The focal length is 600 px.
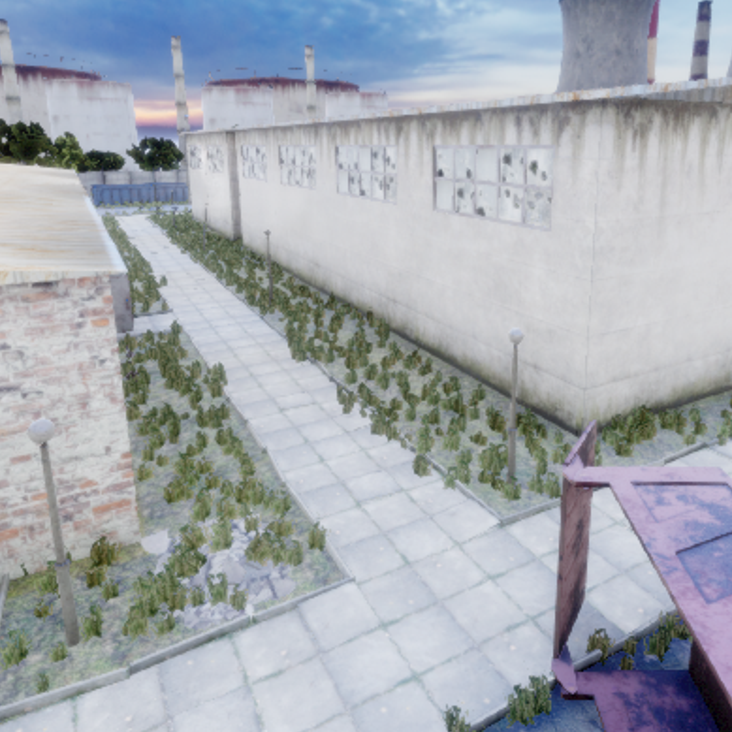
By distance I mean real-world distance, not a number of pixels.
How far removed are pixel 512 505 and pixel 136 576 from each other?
6.89 meters

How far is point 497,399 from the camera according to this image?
55.7 feet

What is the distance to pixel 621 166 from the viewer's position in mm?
12624

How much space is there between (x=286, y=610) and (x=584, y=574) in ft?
15.1

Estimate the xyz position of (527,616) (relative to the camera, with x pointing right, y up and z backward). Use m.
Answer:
(2.52, -3.75, -9.65)

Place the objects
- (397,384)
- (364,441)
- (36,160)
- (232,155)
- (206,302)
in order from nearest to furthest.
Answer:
(364,441)
(397,384)
(206,302)
(232,155)
(36,160)

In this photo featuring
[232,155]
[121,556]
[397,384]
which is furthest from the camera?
[232,155]

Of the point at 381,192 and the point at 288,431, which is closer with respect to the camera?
the point at 288,431

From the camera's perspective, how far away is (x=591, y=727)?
312 inches

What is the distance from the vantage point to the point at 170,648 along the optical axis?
9.39m

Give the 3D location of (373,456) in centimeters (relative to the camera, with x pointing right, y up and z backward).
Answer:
(23, -199, -1439)

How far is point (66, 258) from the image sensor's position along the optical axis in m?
10.7

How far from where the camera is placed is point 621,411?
49.4 feet

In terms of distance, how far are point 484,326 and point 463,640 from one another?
387 inches

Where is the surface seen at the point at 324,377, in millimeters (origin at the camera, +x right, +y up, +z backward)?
(-1210, -237, -19068)

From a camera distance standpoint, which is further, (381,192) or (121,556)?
(381,192)

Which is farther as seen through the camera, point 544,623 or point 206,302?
point 206,302

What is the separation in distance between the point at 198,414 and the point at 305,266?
16.2m

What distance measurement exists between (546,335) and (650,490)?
333 inches

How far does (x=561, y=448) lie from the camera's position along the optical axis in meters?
13.6

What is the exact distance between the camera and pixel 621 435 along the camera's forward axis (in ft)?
48.4

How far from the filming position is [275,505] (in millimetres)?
12387

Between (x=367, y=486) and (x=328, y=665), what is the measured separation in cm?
441
